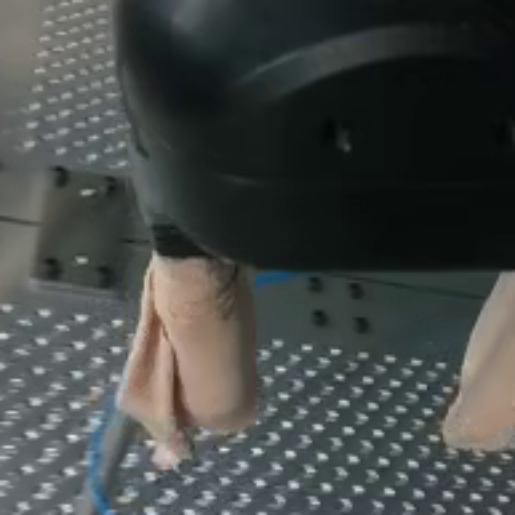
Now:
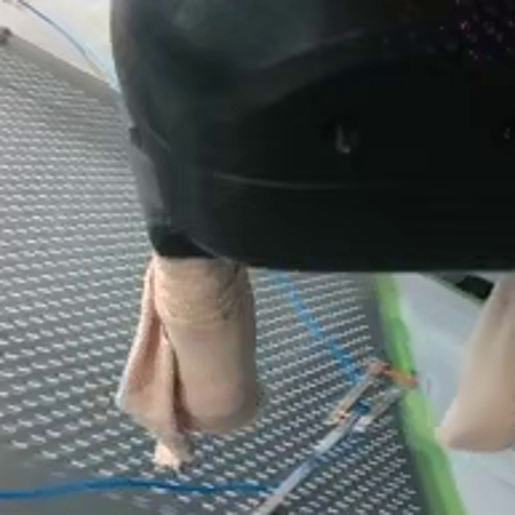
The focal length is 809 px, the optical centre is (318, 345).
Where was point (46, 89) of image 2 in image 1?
out of view
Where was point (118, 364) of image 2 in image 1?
hidden
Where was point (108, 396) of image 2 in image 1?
hidden
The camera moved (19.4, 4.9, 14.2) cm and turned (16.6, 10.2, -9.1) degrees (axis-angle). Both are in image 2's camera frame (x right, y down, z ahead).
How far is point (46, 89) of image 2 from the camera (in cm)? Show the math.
Match in image 1: out of view, so can't triangulate
Estimated depth ≈ 92.6 cm
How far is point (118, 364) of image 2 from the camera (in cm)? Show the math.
Match in image 1: hidden, so can't triangulate
Estimated depth ≈ 64.3 cm
